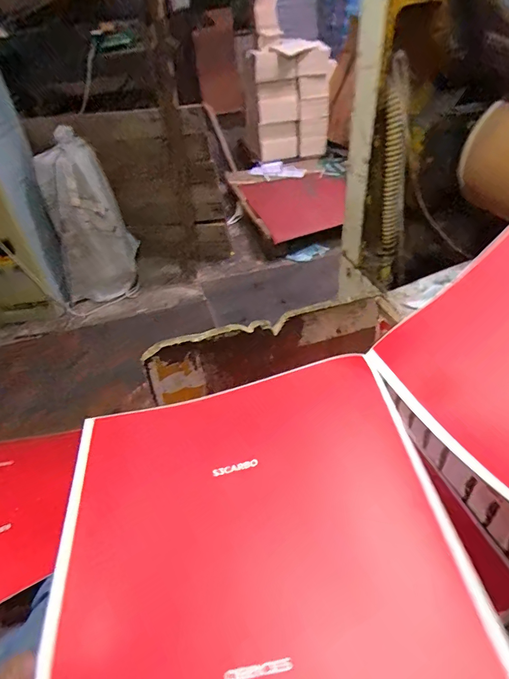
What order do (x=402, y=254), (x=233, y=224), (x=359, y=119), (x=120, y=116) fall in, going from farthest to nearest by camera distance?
(x=233, y=224) → (x=120, y=116) → (x=402, y=254) → (x=359, y=119)

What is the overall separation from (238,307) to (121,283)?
1.660 feet

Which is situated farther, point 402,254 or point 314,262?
point 314,262

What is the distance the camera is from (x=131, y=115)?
4.394 feet

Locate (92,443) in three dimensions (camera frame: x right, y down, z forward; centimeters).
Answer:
(-25.7, 16.4, 64.6)

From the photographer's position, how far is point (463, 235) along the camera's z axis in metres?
0.877

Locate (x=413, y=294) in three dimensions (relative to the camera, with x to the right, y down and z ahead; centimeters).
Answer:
(32.1, -9.1, 82.6)

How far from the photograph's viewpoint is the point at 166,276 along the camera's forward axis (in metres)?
1.758

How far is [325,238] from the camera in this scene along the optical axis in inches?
72.41

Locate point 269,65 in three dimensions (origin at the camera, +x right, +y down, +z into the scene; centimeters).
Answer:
(8.0, -146.6, 218.5)

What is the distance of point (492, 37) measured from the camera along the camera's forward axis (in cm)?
70.7

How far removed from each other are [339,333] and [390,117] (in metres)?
0.424

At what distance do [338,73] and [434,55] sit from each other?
6.004ft

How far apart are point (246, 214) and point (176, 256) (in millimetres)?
593

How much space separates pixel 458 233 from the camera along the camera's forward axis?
0.882 meters

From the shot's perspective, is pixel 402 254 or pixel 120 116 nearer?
pixel 402 254

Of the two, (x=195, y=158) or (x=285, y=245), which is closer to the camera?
(x=195, y=158)

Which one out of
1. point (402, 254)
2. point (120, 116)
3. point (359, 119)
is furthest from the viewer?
point (120, 116)

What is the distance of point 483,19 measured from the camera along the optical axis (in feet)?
2.246

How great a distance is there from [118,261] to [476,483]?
1.485 m

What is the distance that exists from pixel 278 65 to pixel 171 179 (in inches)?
43.42

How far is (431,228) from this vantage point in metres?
0.900

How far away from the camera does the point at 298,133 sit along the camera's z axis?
7.881 feet
